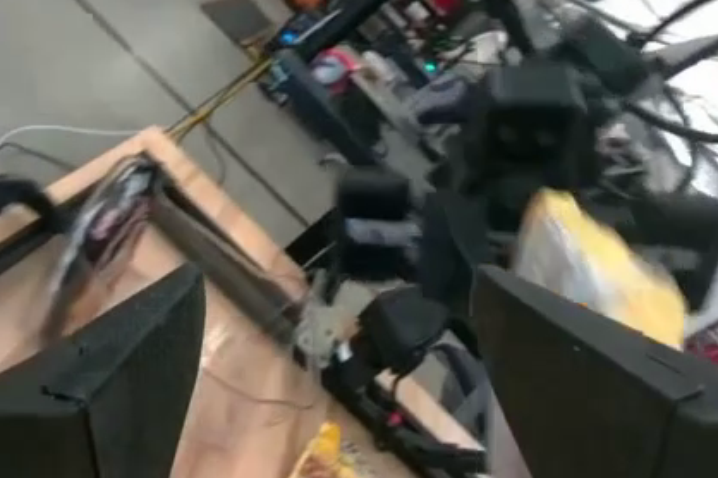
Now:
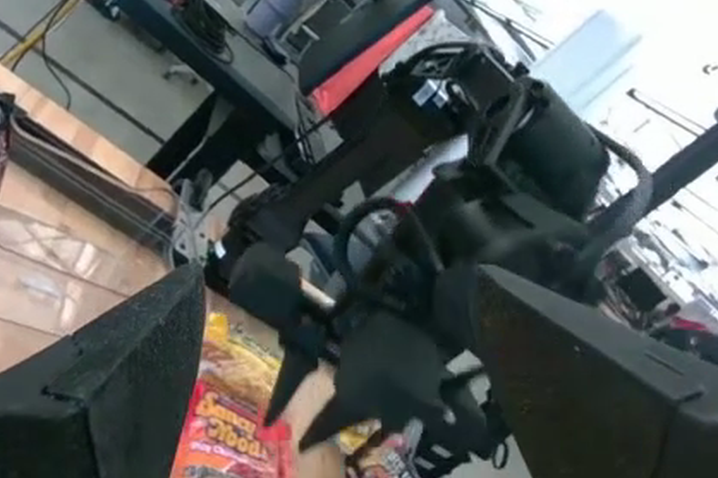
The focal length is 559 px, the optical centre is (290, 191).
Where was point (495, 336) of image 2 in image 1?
on the gripper
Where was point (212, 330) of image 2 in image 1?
[321, 444]
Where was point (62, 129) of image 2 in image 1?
[210, 203]
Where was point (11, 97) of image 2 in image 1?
[161, 165]
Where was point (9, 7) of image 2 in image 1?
[191, 88]
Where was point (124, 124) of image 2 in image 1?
[274, 206]
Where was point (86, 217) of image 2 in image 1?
[216, 295]
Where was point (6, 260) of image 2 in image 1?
hidden
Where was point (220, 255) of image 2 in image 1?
[345, 358]
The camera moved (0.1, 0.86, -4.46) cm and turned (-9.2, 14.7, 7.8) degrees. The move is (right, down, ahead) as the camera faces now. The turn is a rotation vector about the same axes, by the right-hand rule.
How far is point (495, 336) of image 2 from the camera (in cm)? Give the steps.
Same point in image 1: it moves with the camera, so can't triangulate
Estimated depth ~ 9.6 cm
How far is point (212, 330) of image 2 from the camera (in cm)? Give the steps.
Same point in image 1: (321, 444)
Lens distortion: small
Without the rotation = (321, 444) rotated by (9.2, -14.7, -7.8) degrees = (205, 348)
Shift in y = 348 - 330 = 18 px
Pixels from centre = 348 - 191 = 157 px
Depth = (focal length * move down - pixels from centre * move ahead) / shift = (559 * 0.86 - 157 * (-4.46)) / 18 = (480.74 - (-700.22)) / 18 = 1180.96 / 18 = 65.6 cm
